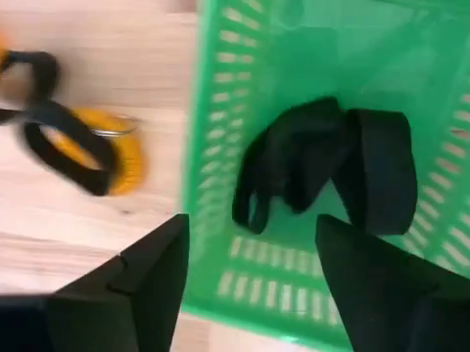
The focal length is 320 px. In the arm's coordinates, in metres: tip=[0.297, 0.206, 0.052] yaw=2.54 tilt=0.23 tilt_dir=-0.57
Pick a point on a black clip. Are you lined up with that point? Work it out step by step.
Black clip: at (326, 167)
Going straight down, the gripper lands at: (268, 188)
Error right in the picture ≈ 0.023 m
Error up in the picture ≈ 0.012 m
Picture right, in the arm's axes = (cos(yaw), sin(yaw)) = (cos(2.54), sin(2.54)) = (-0.824, 0.566)
Picture up, in the arm's axes = (-sin(yaw), cos(yaw)) = (-0.566, -0.824)
Move = error right * picture right + error up * picture up = 0.023 * (-0.824, 0.566) + 0.012 * (-0.566, -0.824) = (-0.026, 0.003) m
New position = tip + move = (0.297, 0.206) + (-0.026, 0.003) = (0.271, 0.209) m
Distance to move = sqrt((-0.026)^2 + 0.003^2) = 0.026 m
Lined up (within 0.02 m)? 0.026 >= 0.02, so no
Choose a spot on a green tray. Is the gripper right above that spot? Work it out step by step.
Green tray: at (462, 186)
Going straight down, the gripper lands at: (268, 188)
Error right in the picture ≈ 0.077 m
Error up in the picture ≈ 0.006 m
Picture right, in the arm's axes = (cos(yaw), sin(yaw)) = (cos(2.54), sin(2.54)) = (-0.824, 0.566)
Picture up, in the arm's axes = (-sin(yaw), cos(yaw)) = (-0.566, -0.824)
Move = error right * picture right + error up * picture up = 0.077 * (-0.824, 0.566) + 0.006 * (-0.566, -0.824) = (-0.067, 0.039) m
New position = tip + move = (0.297, 0.206) + (-0.067, 0.039) = (0.230, 0.245) m
Distance to move = sqrt((-0.067)^2 + 0.039^2) = 0.078 m
Lined up (within 0.02 m)? 0.078 >= 0.02, so no
